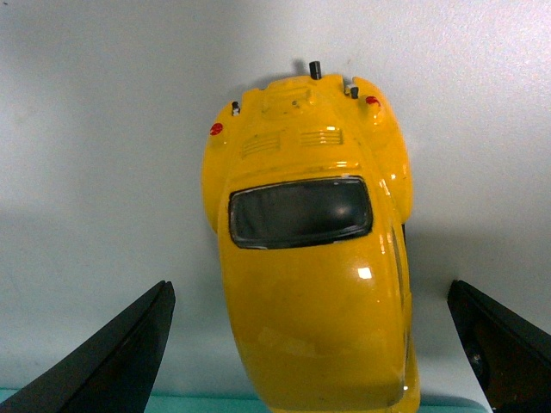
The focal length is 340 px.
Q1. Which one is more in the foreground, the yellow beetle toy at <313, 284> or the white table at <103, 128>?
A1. yellow beetle toy

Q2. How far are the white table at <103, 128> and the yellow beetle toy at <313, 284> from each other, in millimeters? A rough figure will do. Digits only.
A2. 71

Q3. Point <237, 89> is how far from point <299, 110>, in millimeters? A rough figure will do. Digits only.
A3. 23

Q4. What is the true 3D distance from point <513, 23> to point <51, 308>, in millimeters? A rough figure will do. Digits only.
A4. 163

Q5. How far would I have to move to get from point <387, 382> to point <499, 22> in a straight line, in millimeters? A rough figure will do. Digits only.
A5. 78

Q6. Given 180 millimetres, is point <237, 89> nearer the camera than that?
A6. Yes.

